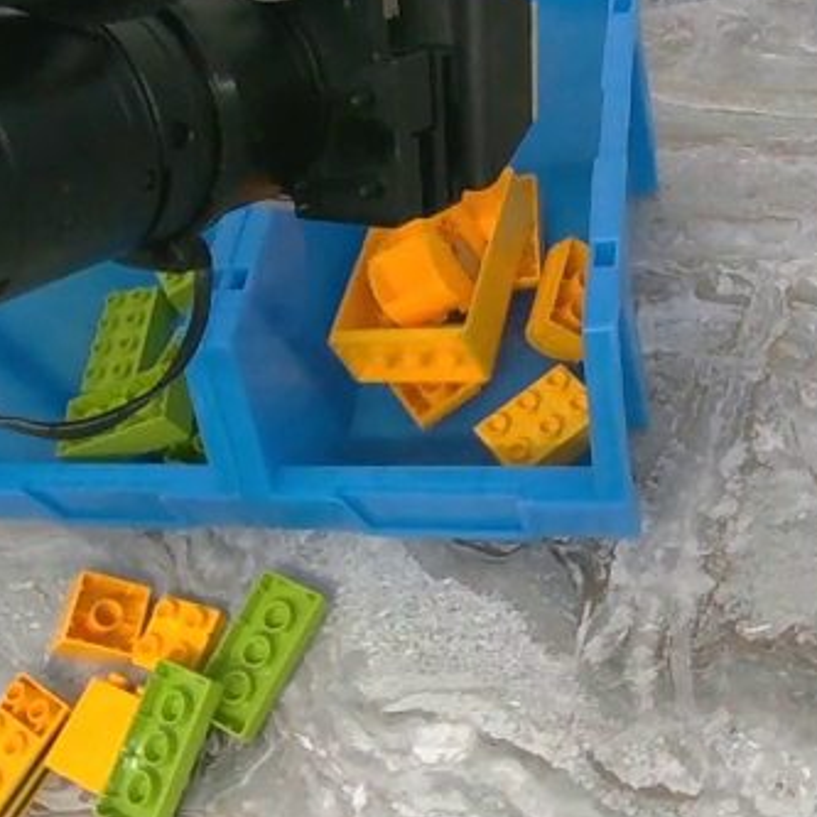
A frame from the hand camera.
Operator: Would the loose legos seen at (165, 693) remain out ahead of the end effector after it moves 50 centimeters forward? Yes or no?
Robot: no
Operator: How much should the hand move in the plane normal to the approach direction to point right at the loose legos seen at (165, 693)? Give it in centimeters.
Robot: left by 10.4 centimeters / down by 21.3 centimeters
